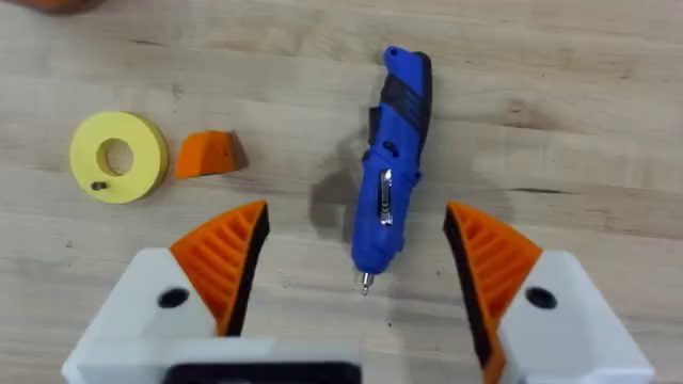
How much jaw opening does the blue screwdriver at column 394, row 172 require?
5.4 cm.

how long the blue screwdriver at column 394, row 172 is?
22.1 cm.

what depth is the yellow disc at column 118, row 156 at
39.2 cm.

Along the viewing direction, how far away is the blue screwdriver at column 394, row 172?
34.7 cm.

